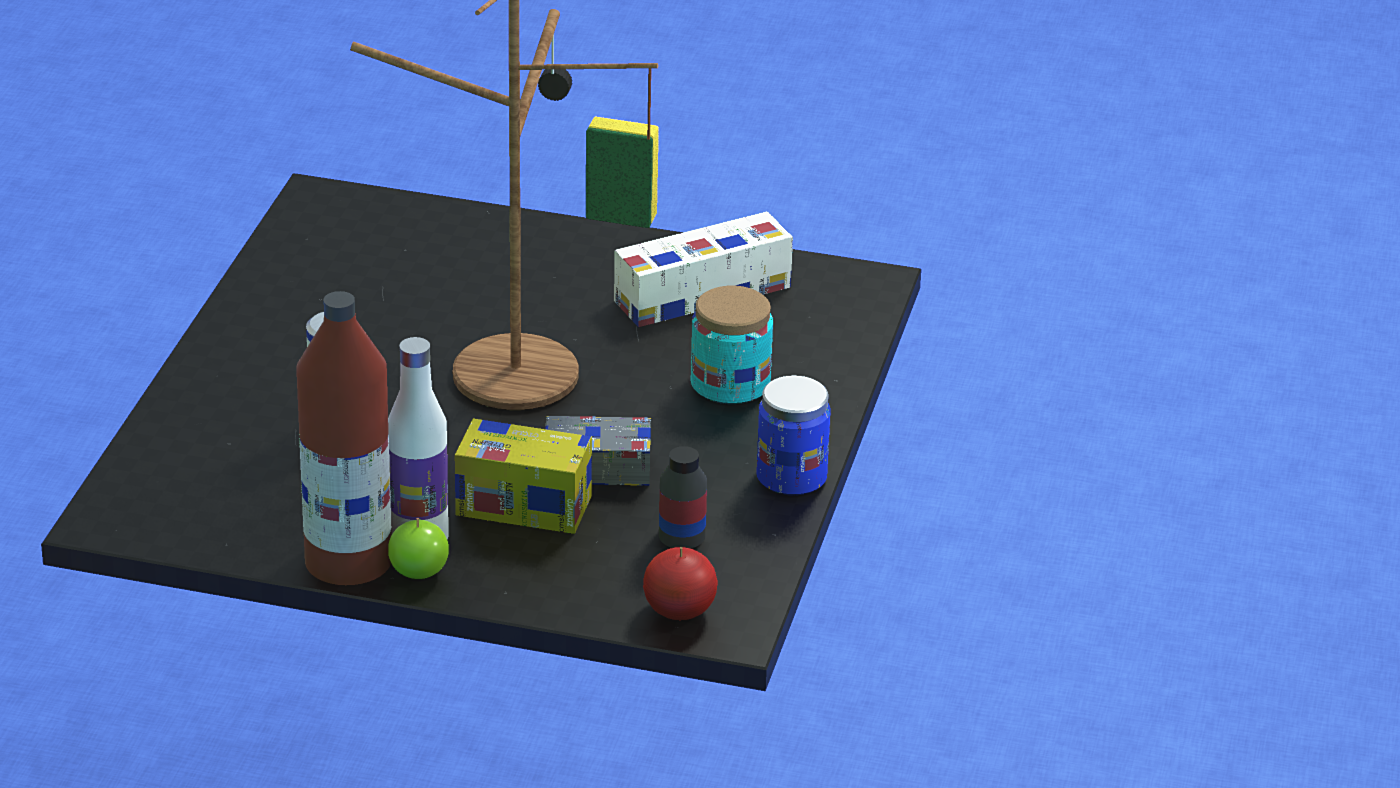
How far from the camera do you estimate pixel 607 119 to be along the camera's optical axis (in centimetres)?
390.0

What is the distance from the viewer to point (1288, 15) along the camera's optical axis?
6.53 m

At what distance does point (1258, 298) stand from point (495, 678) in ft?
4.88

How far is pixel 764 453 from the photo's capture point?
12.741 feet

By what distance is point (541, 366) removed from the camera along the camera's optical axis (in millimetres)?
4066

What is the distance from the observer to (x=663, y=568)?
3.69m

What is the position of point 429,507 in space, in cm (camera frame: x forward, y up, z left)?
(377.6, -11.4, 27.2)

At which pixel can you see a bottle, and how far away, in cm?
(344, 449), 366.3 cm

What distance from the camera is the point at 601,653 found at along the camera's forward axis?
370.0 cm

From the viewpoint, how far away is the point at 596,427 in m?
3.92

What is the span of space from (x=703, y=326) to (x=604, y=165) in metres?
0.22

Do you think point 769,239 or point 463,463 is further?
point 769,239

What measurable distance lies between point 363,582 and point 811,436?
1.591 ft

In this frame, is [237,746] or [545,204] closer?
[237,746]

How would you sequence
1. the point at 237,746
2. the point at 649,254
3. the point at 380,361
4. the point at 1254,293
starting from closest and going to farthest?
the point at 380,361
the point at 649,254
the point at 237,746
the point at 1254,293

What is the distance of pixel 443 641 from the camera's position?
5.00 metres

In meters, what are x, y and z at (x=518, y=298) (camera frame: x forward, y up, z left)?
(4.012, 0.102, 0.194)

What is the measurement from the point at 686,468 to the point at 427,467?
0.26 meters
